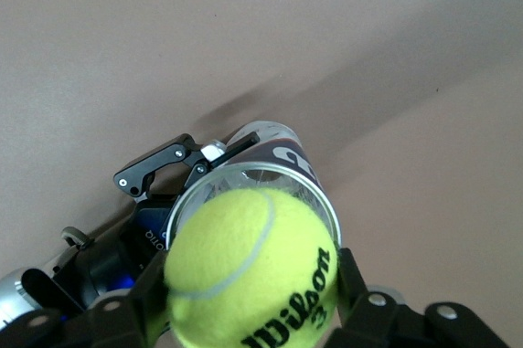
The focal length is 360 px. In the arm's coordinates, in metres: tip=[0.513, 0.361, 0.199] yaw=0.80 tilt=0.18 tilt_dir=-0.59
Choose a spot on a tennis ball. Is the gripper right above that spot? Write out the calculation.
Tennis ball: at (250, 266)
Where the gripper would land: (258, 135)
Gap right in the picture ≈ 0.000 m
Gap up in the picture ≈ 0.028 m (as if seen from straight overhead; perspective puts the point's pixel below the landing spot)
Picture right, in the arm's axes = (cos(yaw), sin(yaw)) = (cos(0.80), sin(0.80)) = (0.697, 0.717)
Picture up, in the arm's axes = (-sin(yaw), cos(yaw)) = (-0.717, 0.697)
Move = gap right × picture right + gap up × picture up = 0.000 × (0.697, 0.717) + 0.028 × (-0.717, 0.697) = (-0.020, 0.020) m
Goal = tip + move = (0.513, 0.361) + (-0.020, 0.020) = (0.493, 0.381) m
Distance to move = √((-0.020)² + 0.020²) = 0.028 m
Lined up (within 0.02 m)? 0.028 ≥ 0.02, so no
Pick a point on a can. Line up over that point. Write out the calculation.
Can: at (277, 163)
Where the gripper would land: (258, 135)
Gap right in the picture ≈ 0.013 m
Gap up in the picture ≈ 0.040 m (as if seen from straight overhead; perspective puts the point's pixel below the landing spot)
Picture right, in the arm's axes = (cos(yaw), sin(yaw)) = (cos(0.80), sin(0.80)) = (0.697, 0.717)
Picture up, in the arm's axes = (-sin(yaw), cos(yaw)) = (-0.717, 0.697)
Move = gap right × picture right + gap up × picture up = 0.013 × (0.697, 0.717) + 0.040 × (-0.717, 0.697) = (-0.020, 0.037) m
Goal = tip + move = (0.513, 0.361) + (-0.020, 0.037) = (0.493, 0.398) m
Distance to move = √((-0.020)² + 0.037²) = 0.042 m
Lined up already (within 0.02 m)? 0.042 ≥ 0.02, so no
